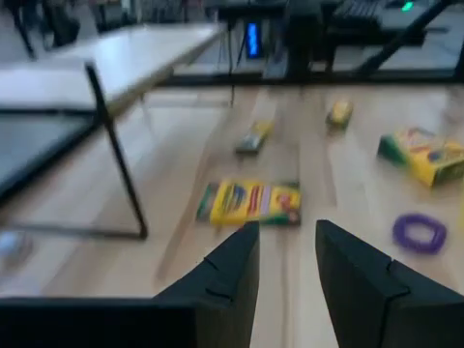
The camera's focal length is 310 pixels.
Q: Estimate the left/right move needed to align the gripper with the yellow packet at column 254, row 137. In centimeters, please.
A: Probably 2.2 cm left.
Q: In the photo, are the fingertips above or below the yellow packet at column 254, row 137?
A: In the photo, the fingertips are below the yellow packet at column 254, row 137.
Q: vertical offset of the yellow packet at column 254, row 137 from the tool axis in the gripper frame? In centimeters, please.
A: Move the gripper 5.0 cm down.
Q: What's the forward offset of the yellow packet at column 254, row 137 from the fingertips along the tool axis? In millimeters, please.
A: 366 mm or so.
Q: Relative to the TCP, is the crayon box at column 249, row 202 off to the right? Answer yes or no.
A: no
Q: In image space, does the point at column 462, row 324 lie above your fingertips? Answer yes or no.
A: No.
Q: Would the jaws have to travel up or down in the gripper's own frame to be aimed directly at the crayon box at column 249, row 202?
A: Shift down.
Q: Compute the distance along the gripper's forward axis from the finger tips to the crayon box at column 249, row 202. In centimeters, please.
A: 22.7 cm from the fingertips.
